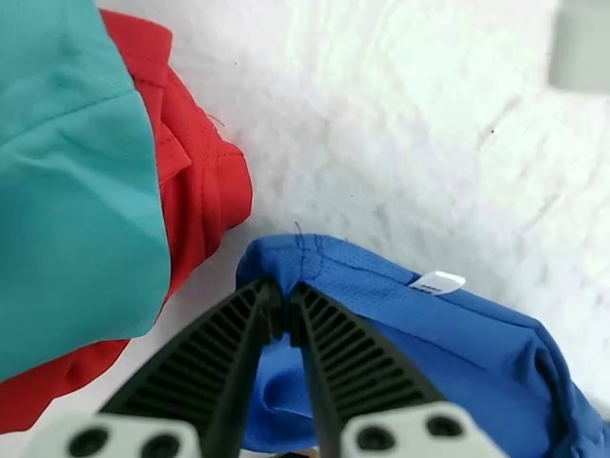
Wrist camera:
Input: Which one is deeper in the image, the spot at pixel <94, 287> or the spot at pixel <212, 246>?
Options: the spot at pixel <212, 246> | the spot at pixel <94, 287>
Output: the spot at pixel <212, 246>
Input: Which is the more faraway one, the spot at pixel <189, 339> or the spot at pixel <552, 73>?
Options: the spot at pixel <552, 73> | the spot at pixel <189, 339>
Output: the spot at pixel <552, 73>
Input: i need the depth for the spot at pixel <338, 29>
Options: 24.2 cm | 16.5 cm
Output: 16.5 cm
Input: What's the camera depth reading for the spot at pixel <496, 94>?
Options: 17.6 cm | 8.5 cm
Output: 17.6 cm
